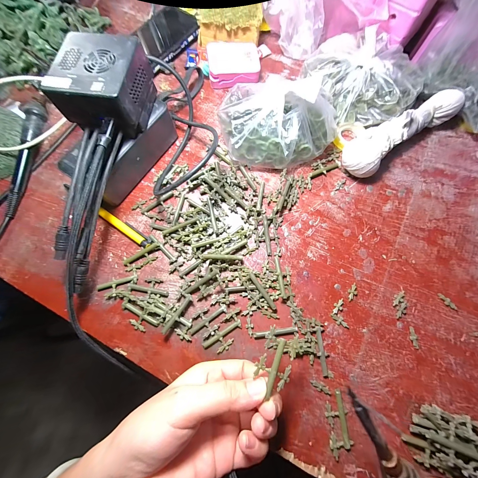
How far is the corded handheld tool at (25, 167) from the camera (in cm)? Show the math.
Opposite edges: (32, 101), (12, 219)
Physical span across the line of sight ≈ 15.0 cm
Span in the image = √((32 − 12)² + (219 − 101)²) = 120 px
Focal length ≈ 210 px
Depth = focal length × physical span / span in the image = 210 × 15.0 / 120 = 26.2 cm
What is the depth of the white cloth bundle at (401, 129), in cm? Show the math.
Opposite edges: (344, 169), (456, 88)
Physical span across the line of sight ≈ 16.9 cm
Span in the image = √((456 − 344)² + (169 − 88)²) = 138 px
Depth = focal length × physical span / span in the image = 210 × 16.9 / 138 = 25.7 cm
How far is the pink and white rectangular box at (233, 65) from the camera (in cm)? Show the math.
Opposite edges: (208, 65), (260, 65)
Physical span across the line of sight ≈ 7.5 cm
Span in the image = 260 − 208 = 52 px
Depth = focal length × physical span / span in the image = 210 × 7.5 / 52 = 30.3 cm
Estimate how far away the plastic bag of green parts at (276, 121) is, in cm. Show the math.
Opposite edges: (219, 121), (336, 121)
Physical span across the line of sight ≈ 13.7 cm
Span in the image = 336 − 219 = 117 px
Depth = focal length × physical span / span in the image = 210 × 13.7 / 117 = 24.6 cm
